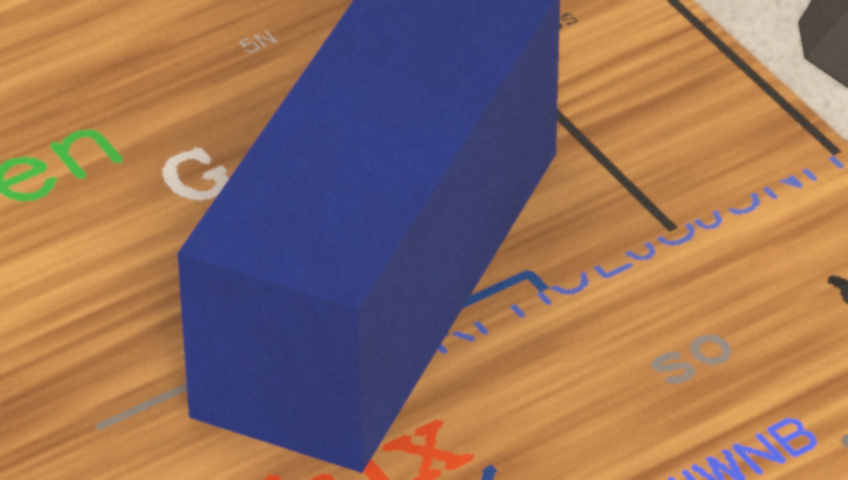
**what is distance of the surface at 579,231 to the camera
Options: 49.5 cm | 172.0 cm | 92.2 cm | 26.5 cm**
92.2 cm

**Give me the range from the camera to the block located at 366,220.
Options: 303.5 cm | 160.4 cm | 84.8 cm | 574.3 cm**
84.8 cm

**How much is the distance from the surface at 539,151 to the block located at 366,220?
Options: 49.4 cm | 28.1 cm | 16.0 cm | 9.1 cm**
9.1 cm

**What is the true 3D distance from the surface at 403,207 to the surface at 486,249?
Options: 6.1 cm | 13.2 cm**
6.1 cm

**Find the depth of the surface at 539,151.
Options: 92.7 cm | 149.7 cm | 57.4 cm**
92.7 cm

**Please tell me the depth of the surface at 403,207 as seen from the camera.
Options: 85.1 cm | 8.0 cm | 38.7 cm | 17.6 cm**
85.1 cm

